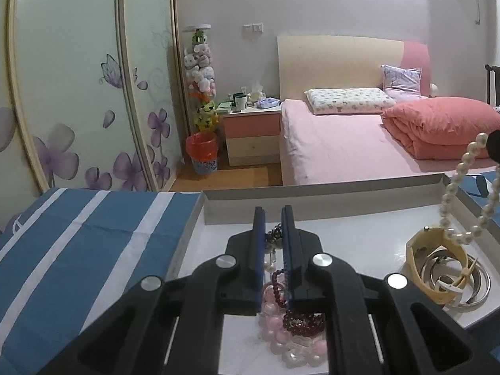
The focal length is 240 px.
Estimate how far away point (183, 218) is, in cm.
28.3
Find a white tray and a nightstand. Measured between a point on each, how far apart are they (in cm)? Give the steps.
White tray: at (365, 222), depth ~ 25.8 cm
Nightstand: at (253, 131), depth ~ 186.1 cm
Difference across the image ~ 36.6 cm
Depth difference = 186.1 - 25.8 = 160.3 cm
Total distance = sqrt(difference across the image**2 + depth difference**2) = sqrt(36.6**2 + 160.3**2) = 164.4 cm
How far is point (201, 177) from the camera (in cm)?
183.3
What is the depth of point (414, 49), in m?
1.839
